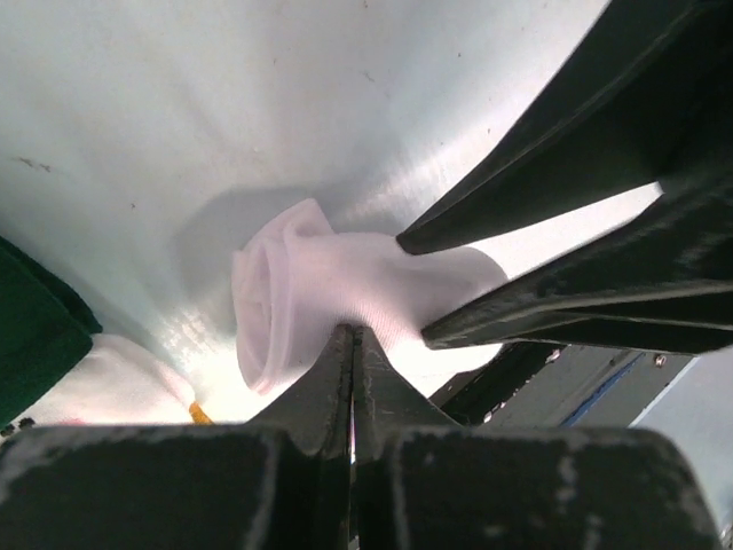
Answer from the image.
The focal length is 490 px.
Query: camera to the point at x=701, y=472 distance pls
Report lengths in cm. Tell me briefly.
Result: The scene depth at the point at x=701, y=472 is 48 centimeters.
Query: I want to know how far the point at x=126, y=289 is from the camera. Report lengths in cm. Use a full sentence.
Result: Looking through the camera, the point at x=126, y=289 is about 15 centimeters away.
Query: What's the z-distance of the point at x=269, y=194 from the camera? Report lengths in cm. Use a full sentence.
Result: The camera sees the point at x=269, y=194 at a depth of 16 centimeters.
Query: how far behind the point at x=609, y=158, depth-wise, is the point at x=380, y=138? Report lengths in cm. Use a full sentence.
Result: Depth-wise, the point at x=380, y=138 exceeds the point at x=609, y=158 by 5 centimeters.
Query: the point at x=86, y=500 further than 2 centimeters from cam
Result: yes
